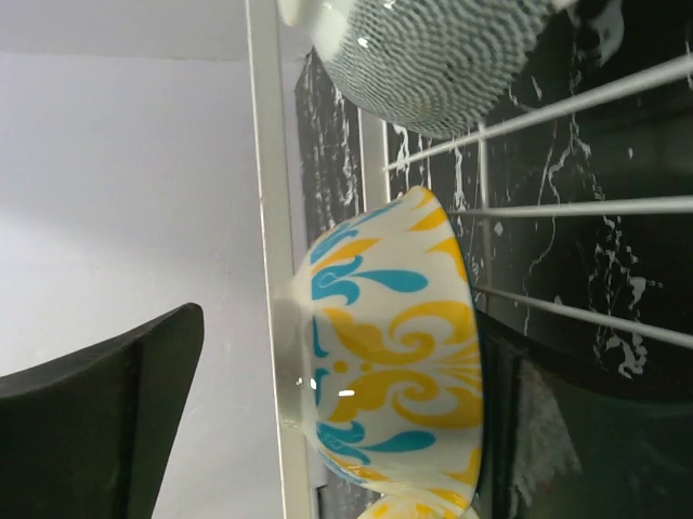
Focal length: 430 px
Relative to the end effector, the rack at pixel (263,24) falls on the left.
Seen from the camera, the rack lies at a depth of twenty-one centimetres.
